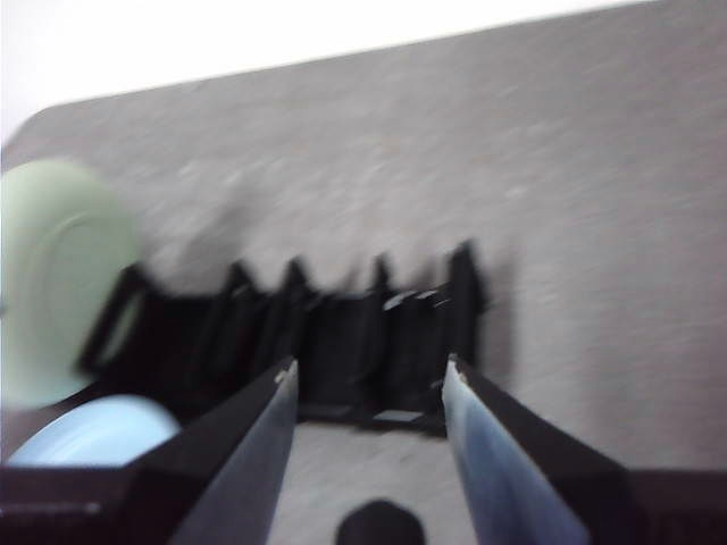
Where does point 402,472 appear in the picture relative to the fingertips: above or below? below
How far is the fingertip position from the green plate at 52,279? 37 centimetres
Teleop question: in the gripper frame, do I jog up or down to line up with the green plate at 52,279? down
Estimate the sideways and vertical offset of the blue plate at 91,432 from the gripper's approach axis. left 24 centimetres / down 22 centimetres
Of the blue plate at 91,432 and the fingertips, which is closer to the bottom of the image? the blue plate at 91,432
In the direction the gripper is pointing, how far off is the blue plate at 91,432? 25 centimetres
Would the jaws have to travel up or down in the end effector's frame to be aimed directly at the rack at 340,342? down
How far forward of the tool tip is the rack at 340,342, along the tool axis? 25 centimetres
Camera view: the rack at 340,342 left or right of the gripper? left
